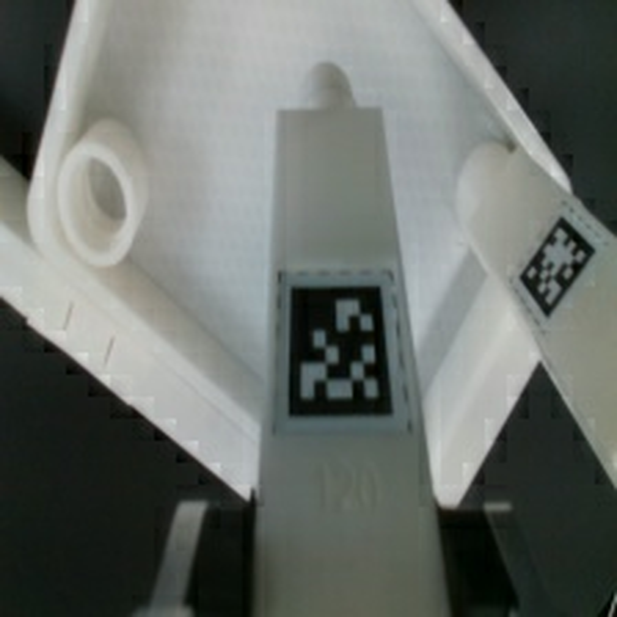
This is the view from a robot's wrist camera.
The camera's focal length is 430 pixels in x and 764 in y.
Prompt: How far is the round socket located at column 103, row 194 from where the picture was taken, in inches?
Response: 8.5 in from the camera.

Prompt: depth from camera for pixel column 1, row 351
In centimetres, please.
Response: 23.7 cm, roughly.

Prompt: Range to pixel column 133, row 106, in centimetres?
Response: The depth is 21.0 cm.

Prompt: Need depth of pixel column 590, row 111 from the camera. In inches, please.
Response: It's about 9.0 in away.

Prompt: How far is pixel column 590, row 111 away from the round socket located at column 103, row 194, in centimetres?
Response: It comes to 25.1 cm.

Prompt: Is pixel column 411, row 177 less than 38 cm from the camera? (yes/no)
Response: yes

